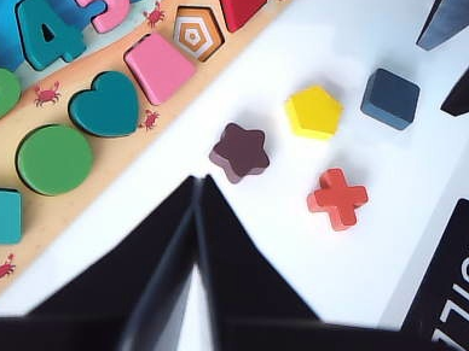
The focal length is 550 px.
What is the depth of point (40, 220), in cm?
27.1
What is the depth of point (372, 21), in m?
0.408
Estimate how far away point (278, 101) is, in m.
0.348
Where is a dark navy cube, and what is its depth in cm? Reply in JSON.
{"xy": [389, 100], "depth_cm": 36.2}
